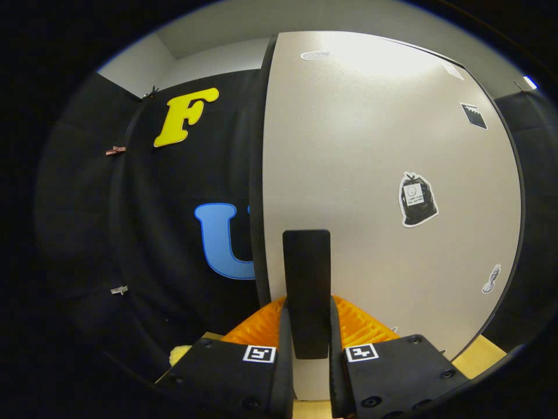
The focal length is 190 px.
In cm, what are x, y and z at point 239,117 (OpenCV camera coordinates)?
(-16.4, -39.2, 63.2)

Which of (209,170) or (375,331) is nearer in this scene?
(375,331)

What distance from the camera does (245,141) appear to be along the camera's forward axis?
629 mm

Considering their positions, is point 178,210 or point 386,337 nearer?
point 386,337

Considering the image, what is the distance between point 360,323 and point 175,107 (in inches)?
38.29

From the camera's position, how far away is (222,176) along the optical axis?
2.061 ft

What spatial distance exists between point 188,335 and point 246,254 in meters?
0.57

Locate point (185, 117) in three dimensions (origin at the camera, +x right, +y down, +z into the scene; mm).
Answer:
(-408, -435, 636)

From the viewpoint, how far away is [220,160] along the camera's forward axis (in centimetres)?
62.9

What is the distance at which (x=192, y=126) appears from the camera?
63.5 centimetres

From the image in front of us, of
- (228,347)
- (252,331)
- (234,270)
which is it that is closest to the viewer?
(228,347)

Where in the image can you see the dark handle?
(307, 291)

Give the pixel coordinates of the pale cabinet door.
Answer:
(376, 174)

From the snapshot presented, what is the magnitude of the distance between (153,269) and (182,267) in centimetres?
15.5

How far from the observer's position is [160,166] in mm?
634

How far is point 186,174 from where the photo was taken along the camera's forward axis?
0.63m

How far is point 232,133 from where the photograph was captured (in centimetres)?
63.1

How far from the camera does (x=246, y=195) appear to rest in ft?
2.06

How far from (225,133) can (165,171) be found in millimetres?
279
